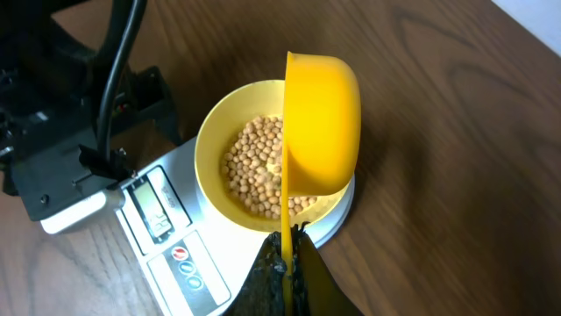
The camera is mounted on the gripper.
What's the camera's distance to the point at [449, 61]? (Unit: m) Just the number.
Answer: 0.325
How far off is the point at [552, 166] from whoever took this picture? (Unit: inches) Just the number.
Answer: 11.3
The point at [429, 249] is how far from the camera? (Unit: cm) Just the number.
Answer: 26.8
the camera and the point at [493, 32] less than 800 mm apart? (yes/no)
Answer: Yes.
